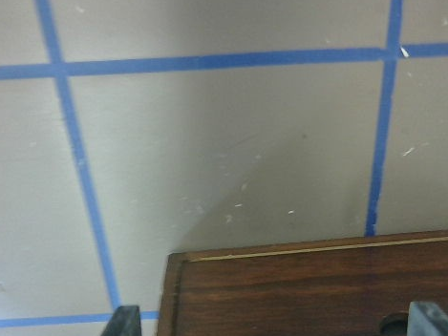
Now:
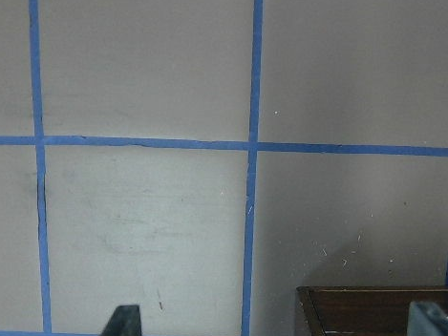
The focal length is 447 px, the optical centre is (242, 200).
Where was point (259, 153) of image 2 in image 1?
[71, 79]
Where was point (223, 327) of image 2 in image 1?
[83, 306]
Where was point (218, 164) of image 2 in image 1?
[13, 103]
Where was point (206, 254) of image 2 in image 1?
[35, 225]
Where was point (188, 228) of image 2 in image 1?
out of view
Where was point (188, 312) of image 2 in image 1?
[33, 293]
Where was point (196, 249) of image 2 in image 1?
[19, 221]
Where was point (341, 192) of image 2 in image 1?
[208, 128]
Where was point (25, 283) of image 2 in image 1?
out of view
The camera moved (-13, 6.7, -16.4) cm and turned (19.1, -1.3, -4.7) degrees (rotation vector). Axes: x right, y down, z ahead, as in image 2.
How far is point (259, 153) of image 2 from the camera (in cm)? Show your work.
Same point in image 1: (71, 79)
Lens distortion: small
With the camera's turn undone = (71, 79) rotated by (-19.1, 1.3, 4.7) degrees = (93, 219)
Disparity in x = 93 - 259 = -166 px
Pixels from centre = 93 - 242 = -149 px
Depth = (focal length * move right - pixels from centre * move ahead) / disparity = (447 * (-13) - (-149) * (-16.4)) / (-166) = (-5811 - 2443.6) / (-166) = -8254.6 / (-166) = 49.7 cm
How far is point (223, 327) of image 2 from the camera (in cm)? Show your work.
Same point in image 1: (83, 306)
Lens distortion: small
With the camera's turn undone = (83, 306) rotated by (-19.1, 1.3, 4.7) degrees = (56, 466)
Disparity in x = 56 - 223 = -167 px
Pixels from centre = 56 - 242 = -186 px
Depth = (focal length * move right - pixels from centre * move ahead) / disparity = (447 * (-13) - (-186) * (-16.4)) / (-167) = (-5811 - 3050.4) / (-167) = -8861.4 / (-167) = 53.1 cm
